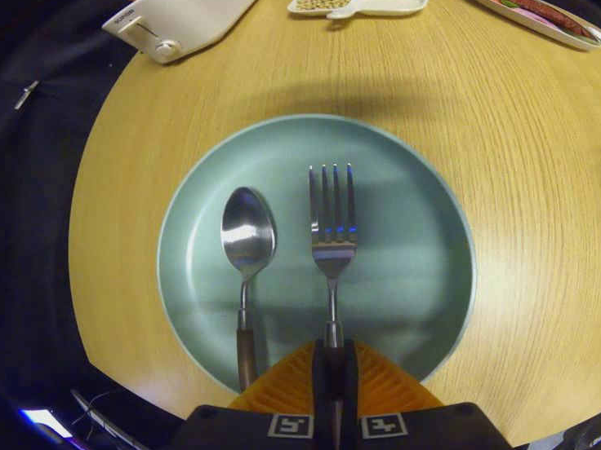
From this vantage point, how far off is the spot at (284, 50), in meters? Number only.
0.216

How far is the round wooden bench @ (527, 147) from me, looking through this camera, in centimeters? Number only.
12.8

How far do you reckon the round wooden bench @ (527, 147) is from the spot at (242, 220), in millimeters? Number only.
209

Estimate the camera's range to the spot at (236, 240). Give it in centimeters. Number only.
17.8

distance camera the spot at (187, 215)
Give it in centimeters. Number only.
19.0

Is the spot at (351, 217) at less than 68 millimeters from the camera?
nope

